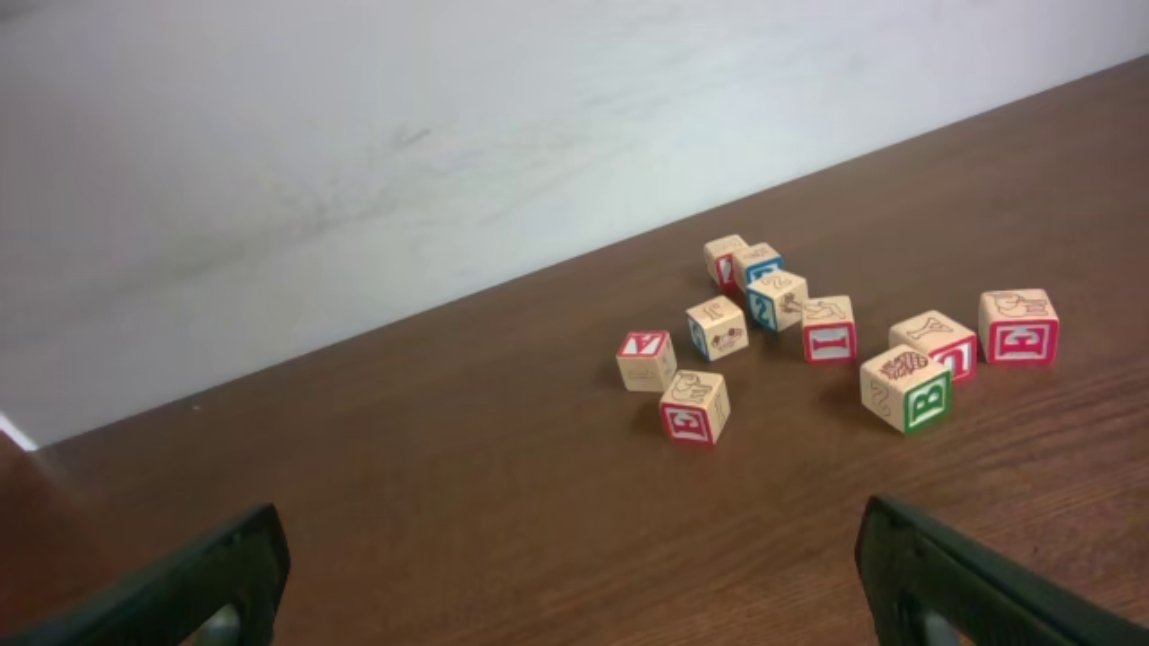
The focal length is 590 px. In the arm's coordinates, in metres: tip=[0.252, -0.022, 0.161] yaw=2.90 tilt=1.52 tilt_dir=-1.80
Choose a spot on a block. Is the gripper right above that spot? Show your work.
Block: at (1018, 323)
Spot straight below the gripper: below the picture
Gap right in the picture ≈ 0.208 m
Gap up in the picture ≈ 0.207 m
Picture right, in the arm's axes = (cos(yaw), sin(yaw)) = (cos(2.90), sin(2.90)) = (-0.971, 0.239)
Picture up, in the arm's axes = (-sin(yaw), cos(yaw)) = (-0.239, -0.971)
Move = gap right × picture right + gap up × picture up = 0.208 × (-0.971, 0.239) + 0.207 × (-0.239, -0.971) = (-0.251, -0.151) m
Target = tip + move = (0.252, -0.022) + (-0.251, -0.151) = (0.001, -0.173) m
Distance to move = √((-0.251)² + (-0.151)²) = 0.293 m
Lined up (within 0.02 m)? 0.293 ≥ 0.02, so no
